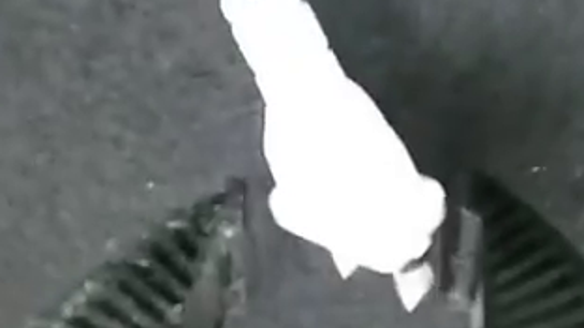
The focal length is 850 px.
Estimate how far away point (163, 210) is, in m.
0.132
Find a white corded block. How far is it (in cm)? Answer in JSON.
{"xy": [352, 192], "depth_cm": 11.3}
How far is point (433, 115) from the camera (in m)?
0.119
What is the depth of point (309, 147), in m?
0.113
